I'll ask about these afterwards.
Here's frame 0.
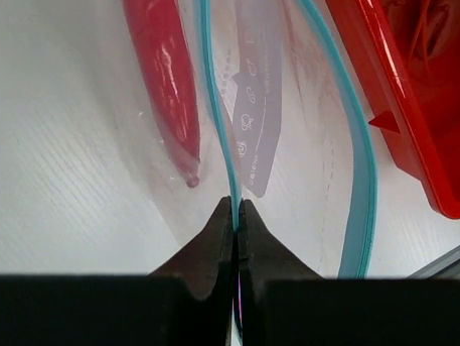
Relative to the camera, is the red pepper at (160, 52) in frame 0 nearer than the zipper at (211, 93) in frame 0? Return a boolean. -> true
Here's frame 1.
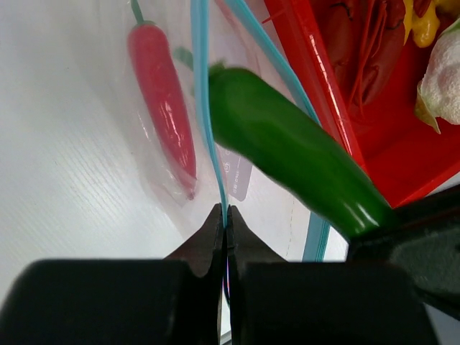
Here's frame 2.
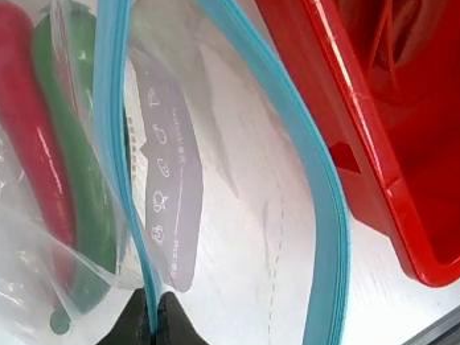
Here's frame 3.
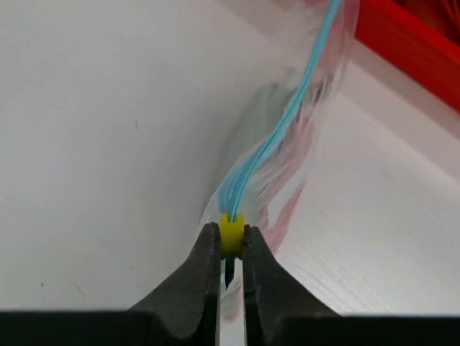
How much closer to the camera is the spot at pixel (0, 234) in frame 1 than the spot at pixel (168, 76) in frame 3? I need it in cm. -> 16.8
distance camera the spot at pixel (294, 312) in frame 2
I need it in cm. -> 34.9
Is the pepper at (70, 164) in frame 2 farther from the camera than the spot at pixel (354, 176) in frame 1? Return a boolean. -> true
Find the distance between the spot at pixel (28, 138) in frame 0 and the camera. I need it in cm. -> 27.4
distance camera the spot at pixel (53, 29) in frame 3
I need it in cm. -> 44.0
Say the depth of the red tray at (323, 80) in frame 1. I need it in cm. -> 21.8
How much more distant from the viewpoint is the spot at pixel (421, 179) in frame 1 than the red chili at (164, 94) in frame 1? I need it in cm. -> 4.2
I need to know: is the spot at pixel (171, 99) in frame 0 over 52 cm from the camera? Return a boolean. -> false
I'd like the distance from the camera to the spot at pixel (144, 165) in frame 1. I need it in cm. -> 27.5
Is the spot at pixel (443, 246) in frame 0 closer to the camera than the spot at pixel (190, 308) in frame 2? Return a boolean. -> false
